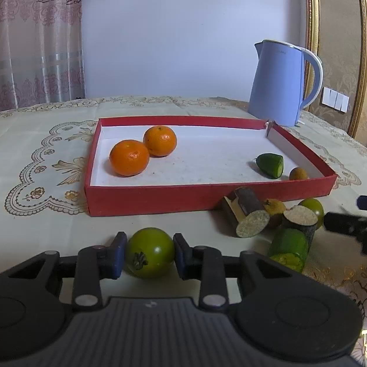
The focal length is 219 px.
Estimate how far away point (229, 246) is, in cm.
17.0
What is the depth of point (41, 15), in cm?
76.2
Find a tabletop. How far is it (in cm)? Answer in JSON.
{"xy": [11, 234], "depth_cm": 16.7}
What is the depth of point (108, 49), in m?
1.060
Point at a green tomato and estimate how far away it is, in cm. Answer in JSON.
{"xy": [150, 253], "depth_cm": 12.6}
